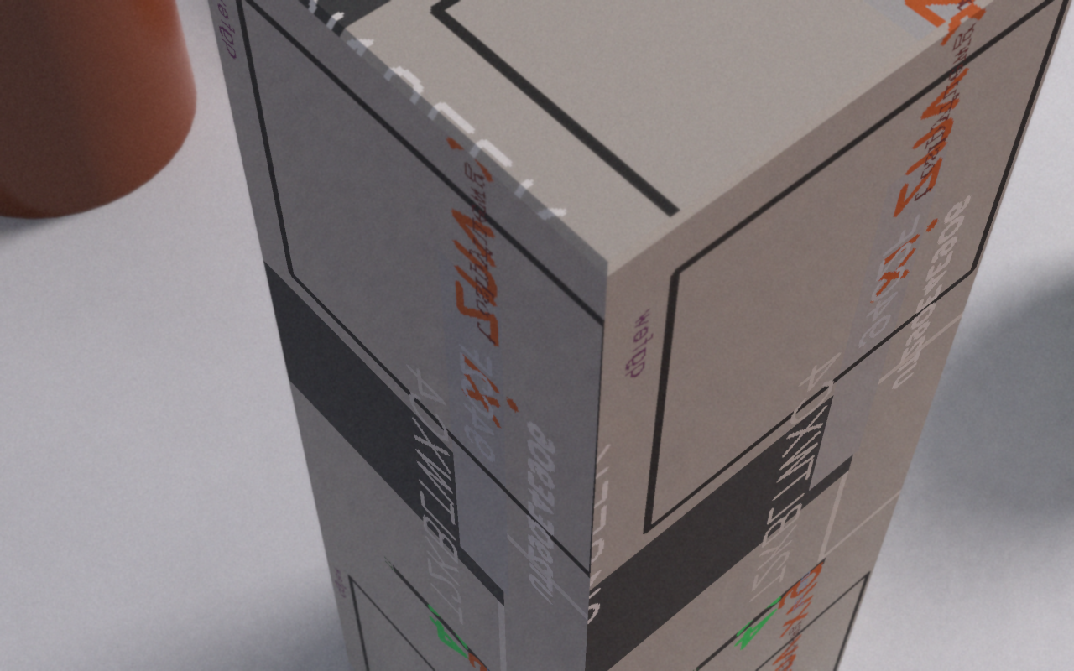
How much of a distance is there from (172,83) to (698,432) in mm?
251

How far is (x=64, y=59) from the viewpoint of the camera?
0.38 metres

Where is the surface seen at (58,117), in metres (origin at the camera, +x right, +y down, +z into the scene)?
(-0.109, -0.049, 0.393)

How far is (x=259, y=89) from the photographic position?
0.20 m

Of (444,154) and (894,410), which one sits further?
(894,410)

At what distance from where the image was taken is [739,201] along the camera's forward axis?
16.9 cm

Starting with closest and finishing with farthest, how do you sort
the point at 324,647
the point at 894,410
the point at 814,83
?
1. the point at 814,83
2. the point at 894,410
3. the point at 324,647

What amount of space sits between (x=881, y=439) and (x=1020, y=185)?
188 mm

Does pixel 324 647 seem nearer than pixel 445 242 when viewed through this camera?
No

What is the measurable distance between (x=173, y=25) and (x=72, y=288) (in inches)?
2.63

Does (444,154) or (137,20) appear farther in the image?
(137,20)

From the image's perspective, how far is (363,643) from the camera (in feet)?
1.09

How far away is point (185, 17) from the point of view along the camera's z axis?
0.46 m

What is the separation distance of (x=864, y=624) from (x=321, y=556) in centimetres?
11.5

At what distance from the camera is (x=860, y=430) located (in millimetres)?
248

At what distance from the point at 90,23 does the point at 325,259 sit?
18.3 cm

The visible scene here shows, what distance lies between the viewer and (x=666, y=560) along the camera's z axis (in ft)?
0.74

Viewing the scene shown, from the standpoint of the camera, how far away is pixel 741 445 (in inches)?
8.51

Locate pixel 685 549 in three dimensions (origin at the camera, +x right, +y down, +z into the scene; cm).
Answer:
(2.0, 2.8, 22.8)

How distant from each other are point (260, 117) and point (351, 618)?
0.14 metres

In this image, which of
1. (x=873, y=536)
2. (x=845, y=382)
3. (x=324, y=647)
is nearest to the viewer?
(x=845, y=382)

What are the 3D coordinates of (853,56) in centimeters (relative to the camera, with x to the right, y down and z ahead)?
(3.2, -2.8, 17.4)

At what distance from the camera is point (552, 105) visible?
6.71 inches
